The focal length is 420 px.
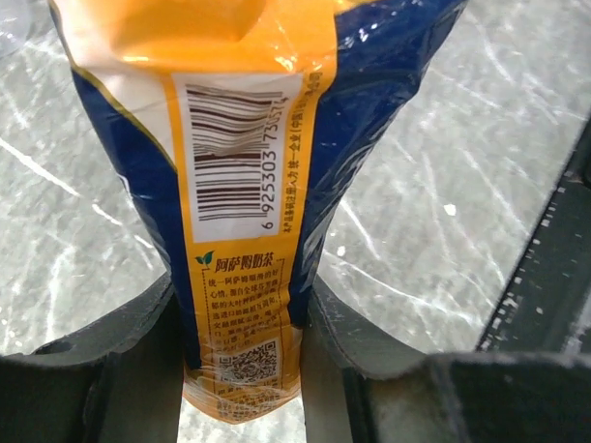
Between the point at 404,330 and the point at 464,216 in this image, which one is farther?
the point at 464,216

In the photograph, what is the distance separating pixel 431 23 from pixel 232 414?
0.407ft

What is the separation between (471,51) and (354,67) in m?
0.417

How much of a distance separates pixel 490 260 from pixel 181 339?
325mm

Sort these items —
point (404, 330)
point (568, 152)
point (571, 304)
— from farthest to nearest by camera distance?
1. point (568, 152)
2. point (571, 304)
3. point (404, 330)

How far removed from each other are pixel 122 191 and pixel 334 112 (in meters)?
0.294

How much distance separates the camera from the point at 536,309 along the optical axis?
36.4cm

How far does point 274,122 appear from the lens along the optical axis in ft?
0.215

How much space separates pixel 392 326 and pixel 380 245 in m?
0.066

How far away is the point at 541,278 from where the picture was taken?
37.2 cm

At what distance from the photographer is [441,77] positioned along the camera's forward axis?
405mm

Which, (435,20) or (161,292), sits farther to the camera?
(161,292)

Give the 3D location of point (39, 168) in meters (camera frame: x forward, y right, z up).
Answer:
(0.316, -0.204, 0.042)

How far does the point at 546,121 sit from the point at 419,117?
12.8 cm

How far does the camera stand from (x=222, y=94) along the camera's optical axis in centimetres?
6.0

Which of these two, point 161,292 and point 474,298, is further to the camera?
point 474,298

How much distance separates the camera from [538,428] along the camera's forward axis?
0.032 meters

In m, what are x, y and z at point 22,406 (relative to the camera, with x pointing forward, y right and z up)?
(0.044, -0.031, -0.021)

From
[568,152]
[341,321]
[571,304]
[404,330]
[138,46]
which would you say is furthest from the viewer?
[568,152]

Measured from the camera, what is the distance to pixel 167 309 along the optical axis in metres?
0.100

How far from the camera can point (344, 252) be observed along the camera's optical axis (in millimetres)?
346

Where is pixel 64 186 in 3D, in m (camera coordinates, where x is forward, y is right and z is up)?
(0.316, -0.183, 0.028)

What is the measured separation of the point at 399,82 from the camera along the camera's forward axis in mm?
68
